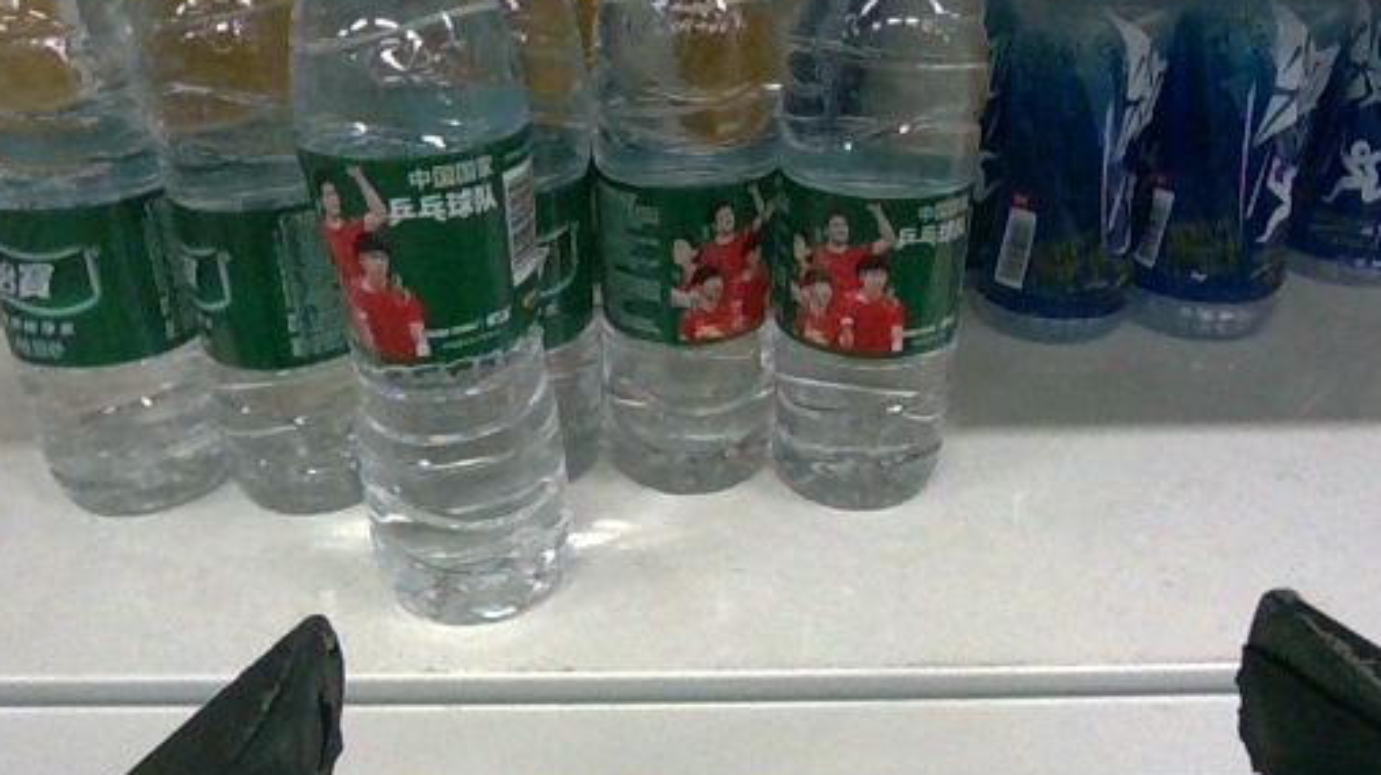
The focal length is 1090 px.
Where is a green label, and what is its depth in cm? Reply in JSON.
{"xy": [85, 278], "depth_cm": 34.0}
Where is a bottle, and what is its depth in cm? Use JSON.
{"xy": [31, 39], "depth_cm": 31.3}
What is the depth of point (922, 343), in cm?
35.2
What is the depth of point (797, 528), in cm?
37.8
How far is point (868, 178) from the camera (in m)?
0.33
